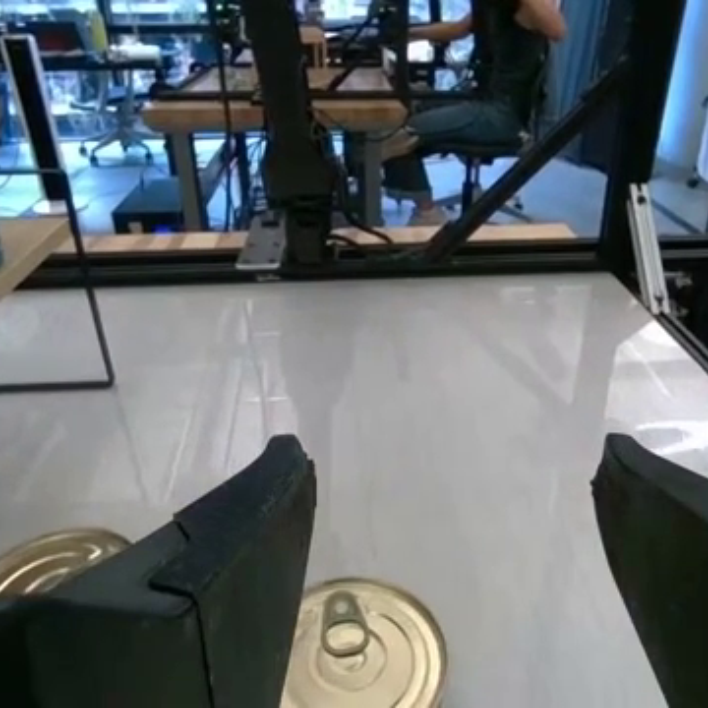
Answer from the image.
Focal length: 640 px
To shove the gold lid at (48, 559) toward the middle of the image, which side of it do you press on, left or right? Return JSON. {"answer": "left"}
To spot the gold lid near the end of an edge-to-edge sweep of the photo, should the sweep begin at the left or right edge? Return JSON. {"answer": "right"}
